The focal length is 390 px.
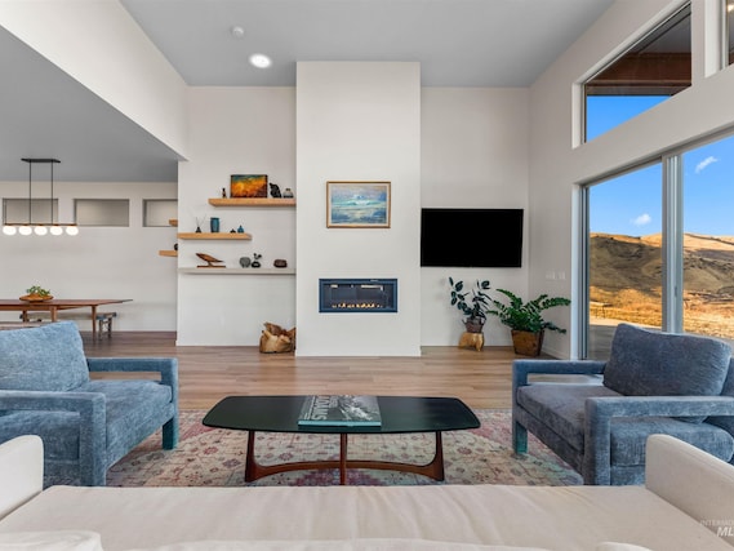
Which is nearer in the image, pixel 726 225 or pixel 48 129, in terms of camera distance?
pixel 726 225

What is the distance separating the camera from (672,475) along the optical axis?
1184mm

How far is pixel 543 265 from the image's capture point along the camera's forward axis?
553 centimetres

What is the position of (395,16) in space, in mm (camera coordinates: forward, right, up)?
(4273, 300, 2827)

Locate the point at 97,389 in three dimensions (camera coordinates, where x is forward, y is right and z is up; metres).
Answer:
(2.15, -1.54, -0.65)

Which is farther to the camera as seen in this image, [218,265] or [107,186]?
[107,186]

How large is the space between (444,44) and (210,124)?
3401 millimetres

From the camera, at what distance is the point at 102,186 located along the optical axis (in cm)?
688

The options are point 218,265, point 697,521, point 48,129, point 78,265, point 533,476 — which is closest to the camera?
point 697,521

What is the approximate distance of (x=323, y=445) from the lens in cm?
249

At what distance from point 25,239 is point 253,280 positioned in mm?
4705

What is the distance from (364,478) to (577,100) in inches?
195

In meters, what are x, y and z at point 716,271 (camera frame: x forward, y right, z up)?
(3.15, 2.70, 0.03)

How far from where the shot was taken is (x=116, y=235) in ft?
22.5

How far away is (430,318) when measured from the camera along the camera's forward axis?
593cm

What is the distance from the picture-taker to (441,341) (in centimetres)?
590

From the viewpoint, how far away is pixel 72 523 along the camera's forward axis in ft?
3.18

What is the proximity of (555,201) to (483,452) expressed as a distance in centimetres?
390

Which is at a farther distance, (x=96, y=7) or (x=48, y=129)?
(x=48, y=129)

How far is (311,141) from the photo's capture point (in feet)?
16.9

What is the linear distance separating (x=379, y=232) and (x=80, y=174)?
5337mm

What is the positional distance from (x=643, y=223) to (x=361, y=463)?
141 inches

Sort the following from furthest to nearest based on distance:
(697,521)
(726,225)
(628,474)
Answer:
(726,225) → (628,474) → (697,521)
